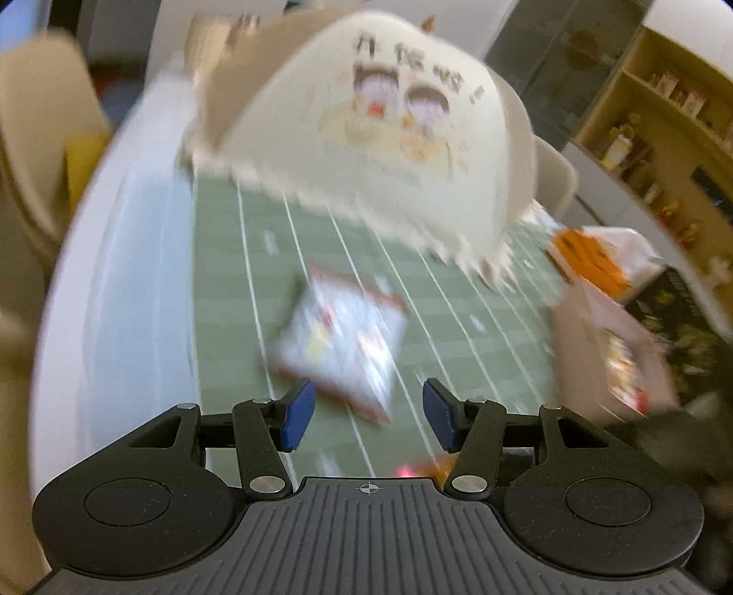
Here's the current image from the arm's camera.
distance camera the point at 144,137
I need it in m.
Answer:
0.338 m
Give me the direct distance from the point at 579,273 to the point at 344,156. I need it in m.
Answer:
0.421 m
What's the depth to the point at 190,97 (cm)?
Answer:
45.6 cm
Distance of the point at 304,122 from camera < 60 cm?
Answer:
Yes
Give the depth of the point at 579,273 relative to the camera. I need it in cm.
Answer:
49.7 cm
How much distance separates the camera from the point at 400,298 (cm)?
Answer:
31.8 cm
